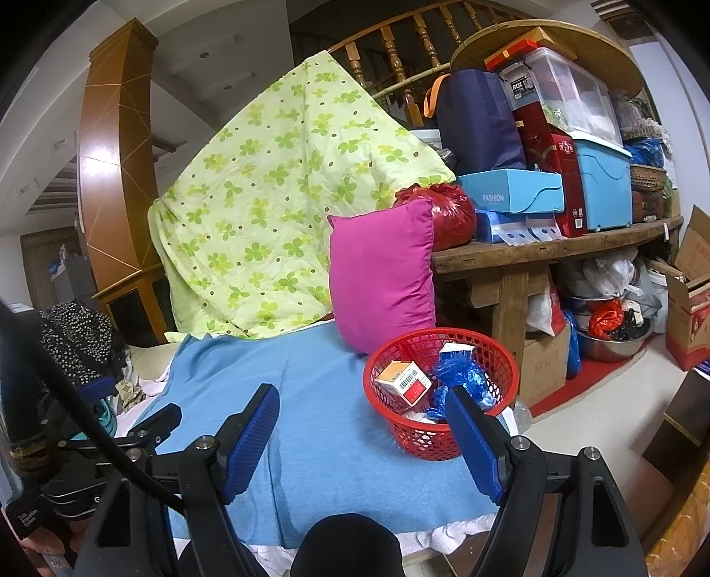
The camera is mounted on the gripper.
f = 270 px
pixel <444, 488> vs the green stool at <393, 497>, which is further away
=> not in this picture
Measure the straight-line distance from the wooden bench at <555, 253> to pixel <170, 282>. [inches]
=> 65.4
